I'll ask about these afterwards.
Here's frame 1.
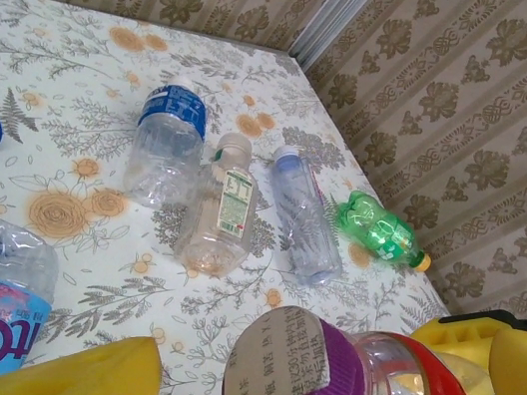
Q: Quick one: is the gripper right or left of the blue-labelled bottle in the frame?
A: Right.
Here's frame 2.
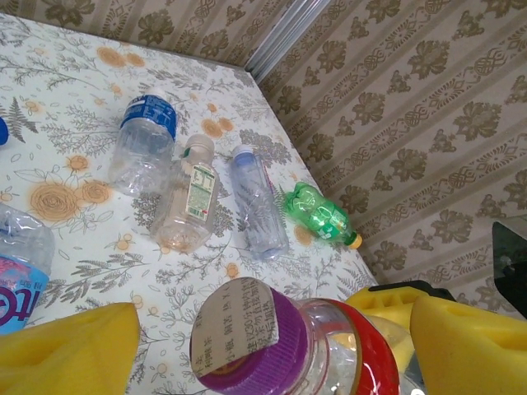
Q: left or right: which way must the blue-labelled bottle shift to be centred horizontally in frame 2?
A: Right.
